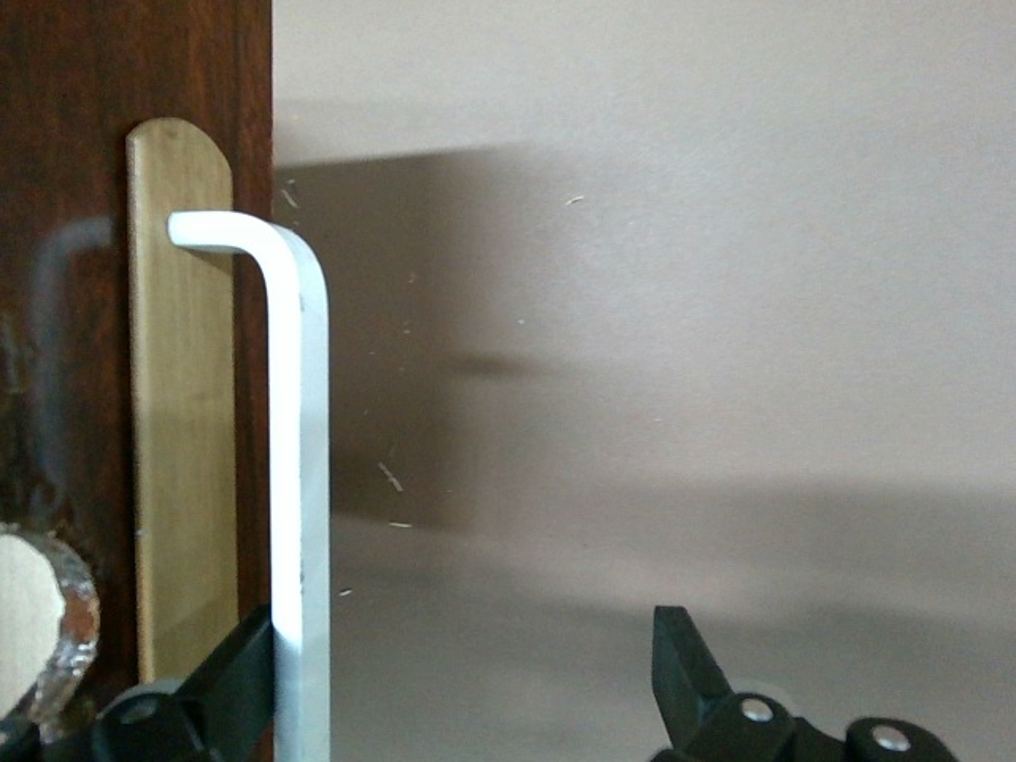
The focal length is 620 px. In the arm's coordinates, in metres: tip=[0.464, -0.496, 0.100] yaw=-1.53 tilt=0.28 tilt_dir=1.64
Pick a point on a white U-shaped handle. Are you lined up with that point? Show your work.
White U-shaped handle: at (294, 281)
Spot straight below the gripper: (559, 506)
Gap right in the image: about -0.023 m
Gap up in the image: about 0.088 m
Image right, in the arm's axes = (cos(yaw), sin(yaw)) = (cos(-1.53), sin(-1.53)) = (0.041, -0.999)
Image up, in the arm's axes = (-sin(yaw), cos(yaw)) = (0.999, 0.041)
Move = gap right * image right + gap up * image up = -0.023 * (0.041, -0.999) + 0.088 * (0.999, 0.041) = (0.087, 0.027) m
Target = tip + move = (0.464, -0.496) + (0.087, 0.027) = (0.551, -0.469) m
Length of the move = sqrt(0.087^2 + 0.027^2) = 0.091 m
Lined up (within 0.02 m)? 0.091 >= 0.02, so no
